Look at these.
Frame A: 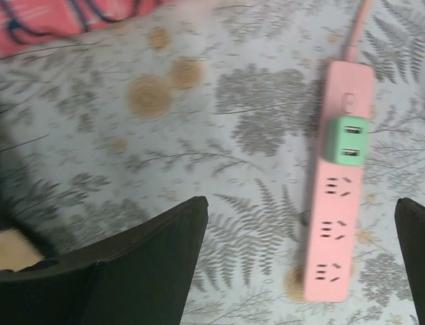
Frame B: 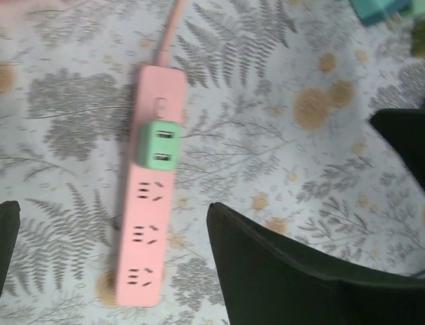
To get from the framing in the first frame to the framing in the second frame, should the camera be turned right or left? right
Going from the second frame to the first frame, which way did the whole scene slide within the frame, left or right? right
